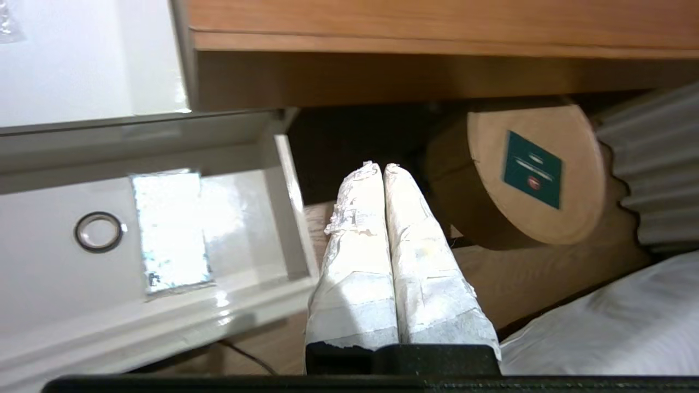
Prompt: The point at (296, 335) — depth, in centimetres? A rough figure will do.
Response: Its depth is about 99 cm.

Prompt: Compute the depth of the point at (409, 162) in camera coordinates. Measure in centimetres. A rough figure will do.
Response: Roughly 127 cm.

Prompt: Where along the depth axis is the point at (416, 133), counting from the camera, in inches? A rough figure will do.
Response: Close to 53 in.

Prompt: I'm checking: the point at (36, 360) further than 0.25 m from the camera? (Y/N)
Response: Y.

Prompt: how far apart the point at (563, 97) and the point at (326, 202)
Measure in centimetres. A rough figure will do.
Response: approx 71 cm

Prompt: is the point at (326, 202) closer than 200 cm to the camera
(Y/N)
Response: Y.

